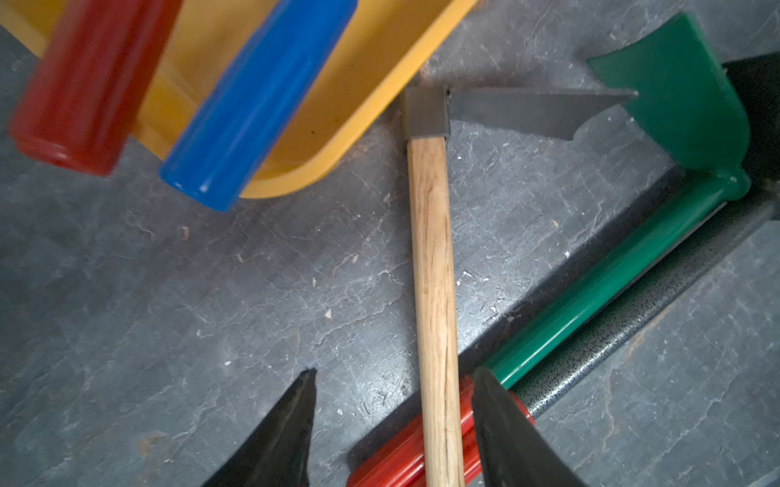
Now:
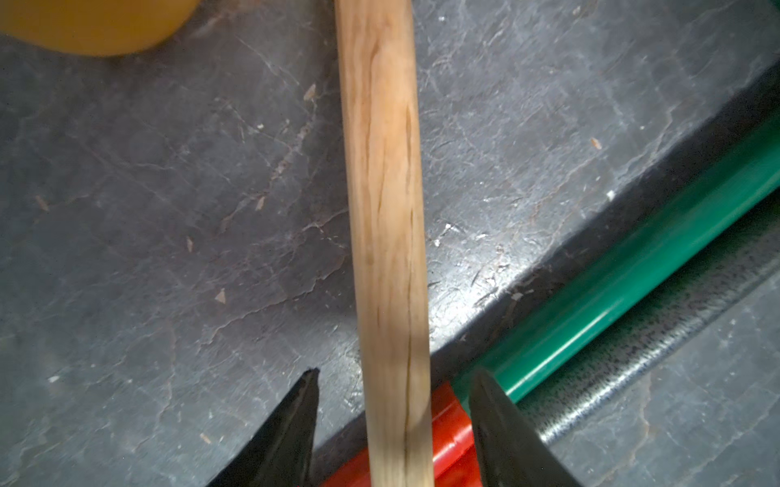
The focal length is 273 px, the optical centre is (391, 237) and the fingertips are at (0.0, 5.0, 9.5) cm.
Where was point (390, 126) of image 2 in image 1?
[437, 224]
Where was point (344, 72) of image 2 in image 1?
[414, 199]
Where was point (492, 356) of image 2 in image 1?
[495, 358]
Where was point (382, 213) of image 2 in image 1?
[433, 267]
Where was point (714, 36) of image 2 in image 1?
[621, 161]
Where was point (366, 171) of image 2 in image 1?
[425, 246]
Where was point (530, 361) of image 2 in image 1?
[518, 360]
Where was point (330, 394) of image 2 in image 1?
[389, 382]
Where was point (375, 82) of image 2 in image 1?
[430, 204]
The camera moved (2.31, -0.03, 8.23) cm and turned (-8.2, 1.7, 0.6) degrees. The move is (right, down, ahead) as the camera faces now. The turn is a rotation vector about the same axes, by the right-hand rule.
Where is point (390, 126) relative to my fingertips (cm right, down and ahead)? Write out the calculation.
Match in image 1: (437, 224)
Lens distortion: small, but non-square pixels can throw off triangulation
Estimated depth ≈ 8.3 cm
Right of the camera ≈ 0.0 cm
Down from the camera ≈ -3.2 cm
Offset = (right, down, depth) - fingertips = (0.0, -3.2, 8.3) - (0.0, 5.0, 9.5) = (0.0, -8.2, -1.2) cm
Would closing now pinch that exact spot? no
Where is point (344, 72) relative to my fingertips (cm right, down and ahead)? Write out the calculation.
Match in image 1: (414, 199)
Lens distortion: small
With the camera's turn undone = (414, 199) rotated by (8.2, -1.7, -0.6) degrees = (406, 158)
Parallax in y = 158 - 72 = 86 px
Pixels from centre = 158 - 237 = -79 px
Depth = (focal length × move down - pixels from centre × move ahead) / parallax = (273 × (-0.03) - (-79) × 8.23) / 86 = (-8.19 - (-650.17)) / 86 = 641.98 / 86 = 7.5 cm
Right of the camera ≈ -1.3 cm
Down from the camera ≈ -4.2 cm
Offset = (right, down, depth) - fingertips = (-1.3, -4.2, 7.5) - (0.0, 5.0, 9.5) = (-1.3, -9.2, -2.0) cm
Would closing now pinch that exact spot? no
